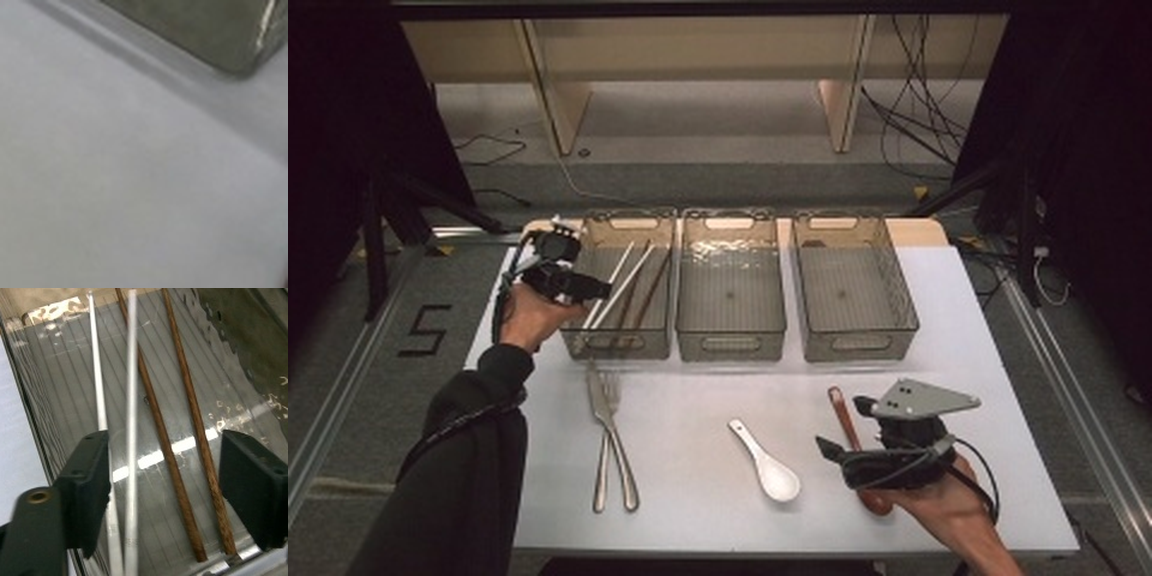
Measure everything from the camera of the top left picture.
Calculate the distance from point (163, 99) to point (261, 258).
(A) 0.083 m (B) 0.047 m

(A) 0.083 m

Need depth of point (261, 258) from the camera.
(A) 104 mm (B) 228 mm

(B) 228 mm

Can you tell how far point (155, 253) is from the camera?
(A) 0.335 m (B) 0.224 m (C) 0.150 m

(B) 0.224 m

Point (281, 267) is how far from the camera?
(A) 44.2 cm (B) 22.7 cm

(B) 22.7 cm

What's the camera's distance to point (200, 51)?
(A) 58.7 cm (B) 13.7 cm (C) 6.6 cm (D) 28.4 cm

(D) 28.4 cm

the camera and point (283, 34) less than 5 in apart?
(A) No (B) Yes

(A) No

